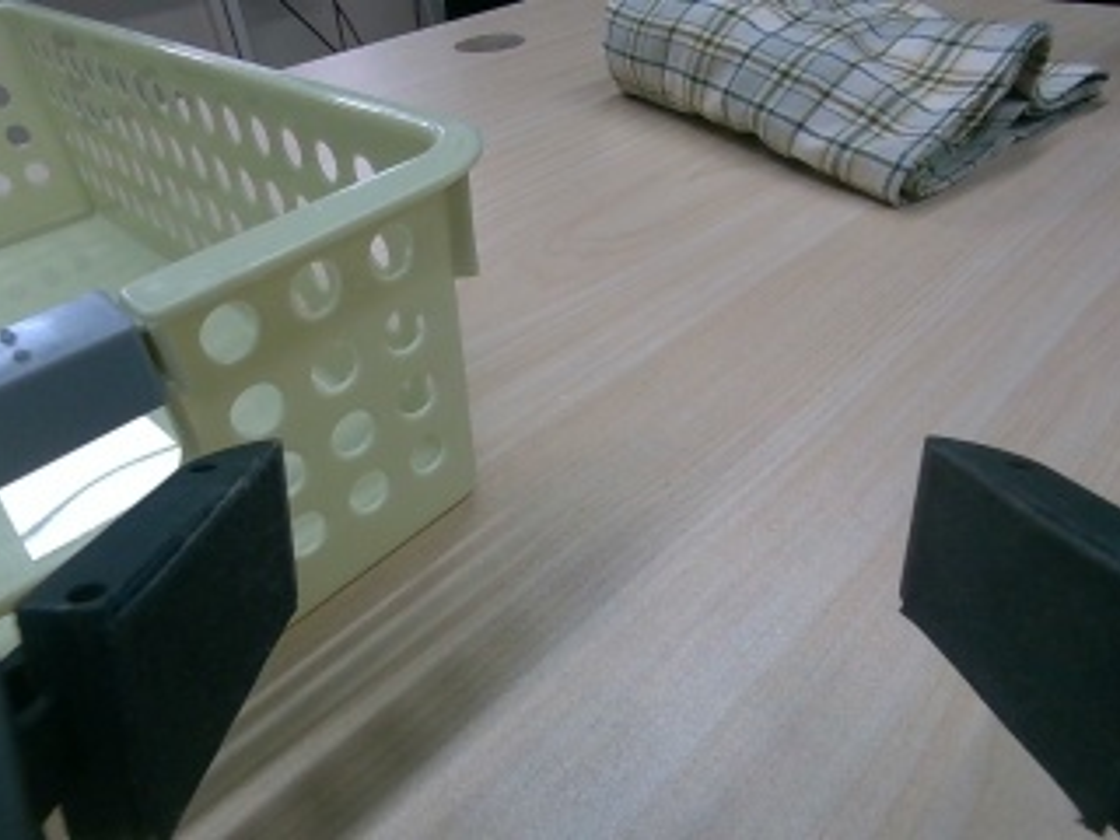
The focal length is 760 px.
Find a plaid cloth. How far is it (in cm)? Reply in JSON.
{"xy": [887, 92], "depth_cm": 28.7}
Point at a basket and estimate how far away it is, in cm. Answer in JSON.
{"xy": [82, 159], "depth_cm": 30.7}
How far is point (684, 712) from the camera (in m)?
0.134
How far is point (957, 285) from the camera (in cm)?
23.4
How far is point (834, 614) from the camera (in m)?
0.147
